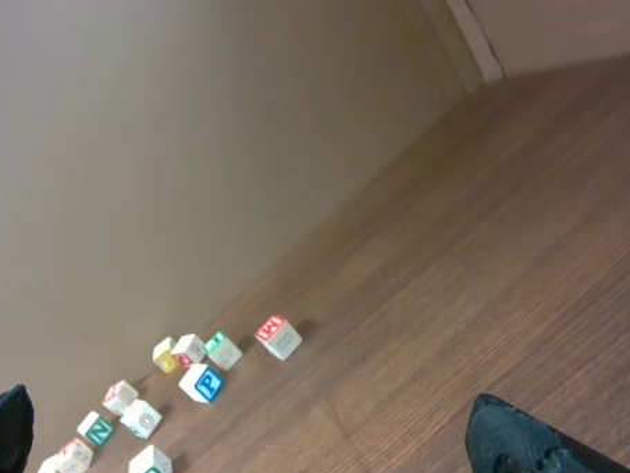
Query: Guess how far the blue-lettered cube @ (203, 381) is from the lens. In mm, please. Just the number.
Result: 484
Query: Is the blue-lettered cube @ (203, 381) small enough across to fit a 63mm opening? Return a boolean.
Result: true
